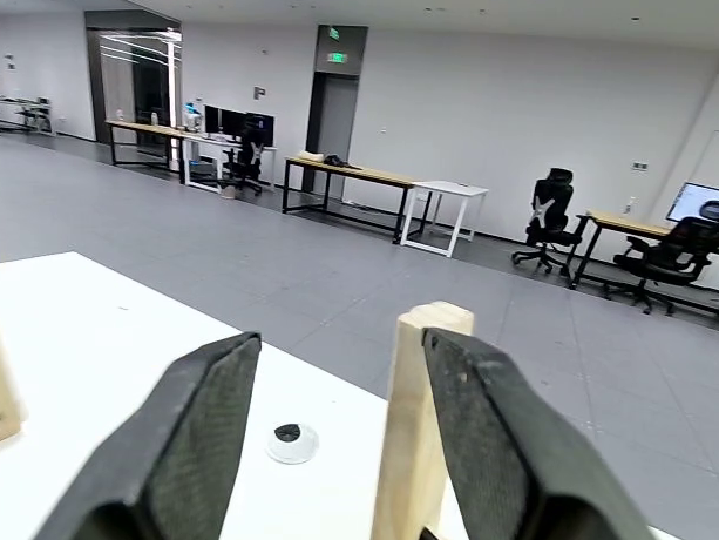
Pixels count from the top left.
The 3D distance between point (332, 520) and point (296, 446) comes to 84 millimetres.
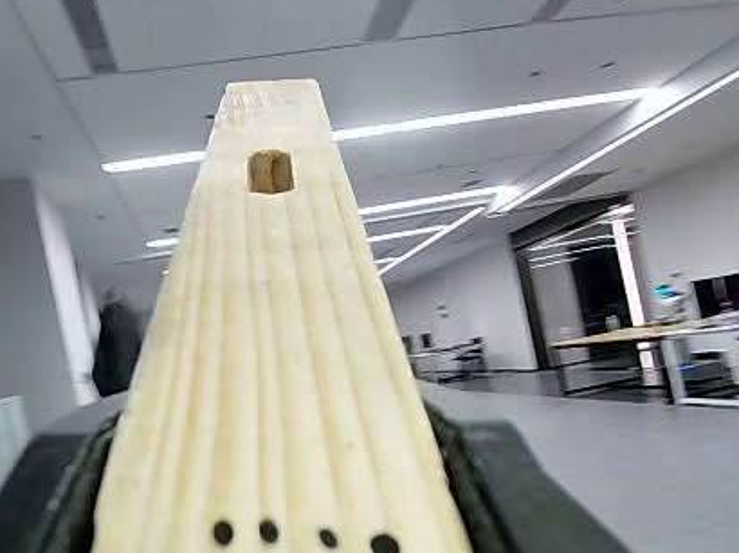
The 3D distance between point (402, 407) and point (379, 316) comes to 18 millimetres.
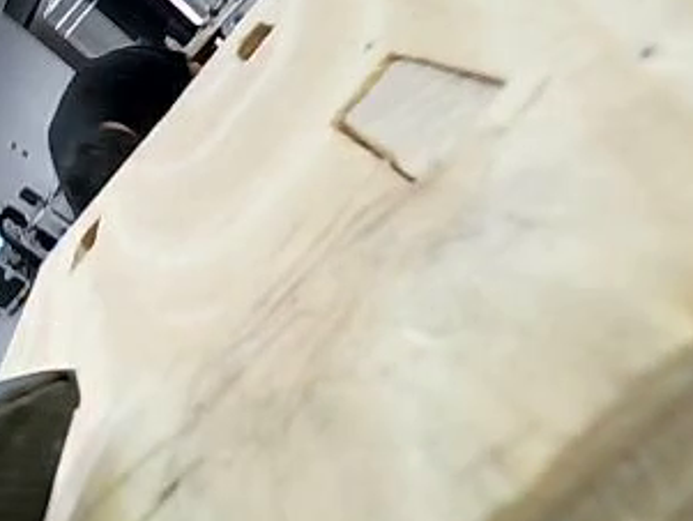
The 3D distance between point (153, 506) and point (406, 208) comes to 42 millimetres.
